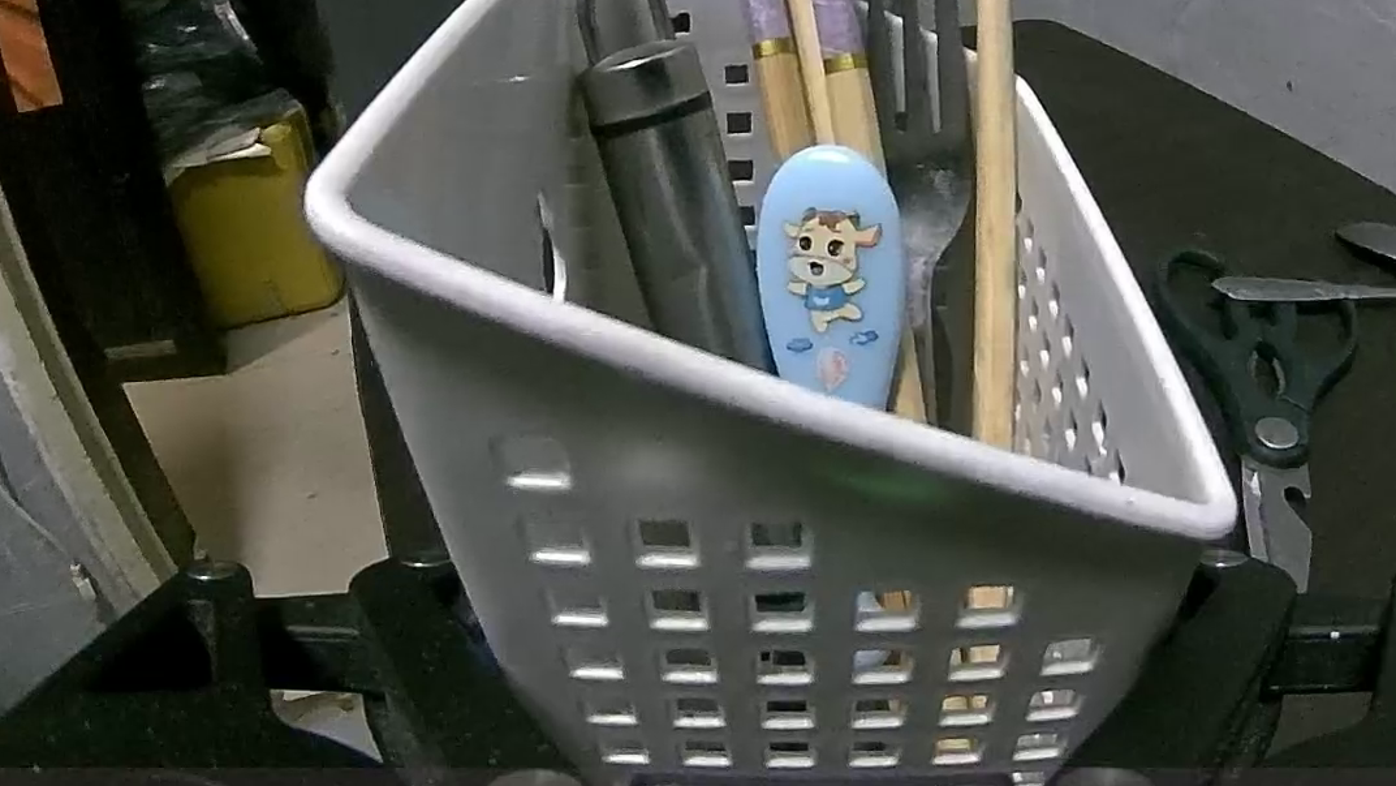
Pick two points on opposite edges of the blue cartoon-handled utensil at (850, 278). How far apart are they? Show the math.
Actual span ≈ 2.3 cm
Endpoints: (758, 278), (904, 278)
Apparent span = 904 − 758 = 146 px
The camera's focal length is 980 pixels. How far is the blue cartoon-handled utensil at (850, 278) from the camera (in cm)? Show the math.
Depth = focal length × actual span ÷ apparent span = 980 × 2.3 ÷ 146 = 15.4 cm
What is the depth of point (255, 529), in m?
1.19
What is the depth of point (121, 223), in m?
1.32
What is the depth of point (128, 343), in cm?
143.7
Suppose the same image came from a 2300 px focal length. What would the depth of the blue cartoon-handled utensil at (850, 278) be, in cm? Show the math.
Depth = focal length × actual span ÷ apparent span = 2300 × 2.3 ÷ 146 = 36.2 cm
